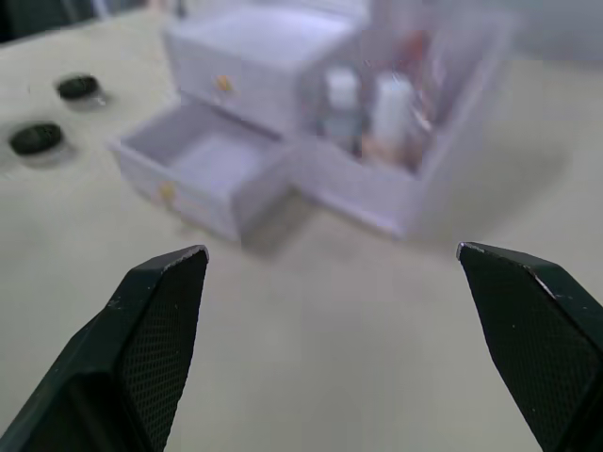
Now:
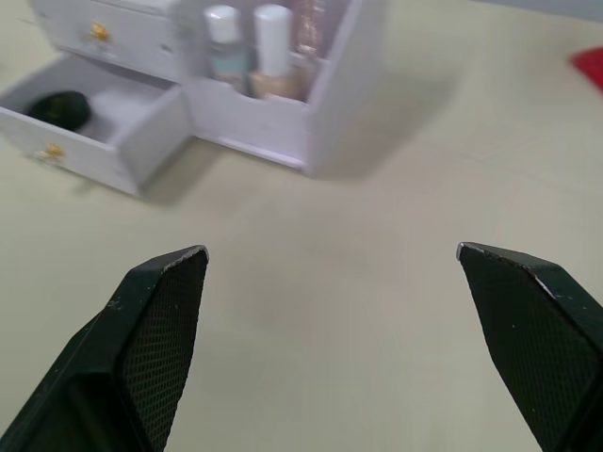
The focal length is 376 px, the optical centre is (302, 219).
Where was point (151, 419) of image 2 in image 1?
on the gripper
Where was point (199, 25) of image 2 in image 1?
[318, 90]
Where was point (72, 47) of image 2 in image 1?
[196, 97]
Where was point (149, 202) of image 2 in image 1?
[245, 250]
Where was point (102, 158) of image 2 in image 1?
[211, 204]
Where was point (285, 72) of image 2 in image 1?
[396, 141]
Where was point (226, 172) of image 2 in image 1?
[321, 229]
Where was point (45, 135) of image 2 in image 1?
[164, 176]
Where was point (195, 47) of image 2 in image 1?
[310, 109]
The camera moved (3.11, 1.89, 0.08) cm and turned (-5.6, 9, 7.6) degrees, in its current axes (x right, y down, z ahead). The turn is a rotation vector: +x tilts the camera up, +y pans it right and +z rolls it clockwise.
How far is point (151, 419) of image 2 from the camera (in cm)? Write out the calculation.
In image 1: it moves with the camera, so can't triangulate
Depth: about 6.4 cm
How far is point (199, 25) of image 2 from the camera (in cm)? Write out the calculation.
In image 1: (318, 90)
Lens distortion: small
Corrected for the turn = (318, 90) rotated by (5.6, -9, -7.6) degrees = (238, 49)
Shift in x = 238 - 199 = 39 px
Pixels from centre = 238 - 302 = -64 px
Depth = (focal length * move right - pixels from centre * move ahead) / shift = (376 * 3.11 - (-64) * 0.08) / 39 = (1169.36 - (-5.12)) / 39 = 1174.48 / 39 = 30.1 cm
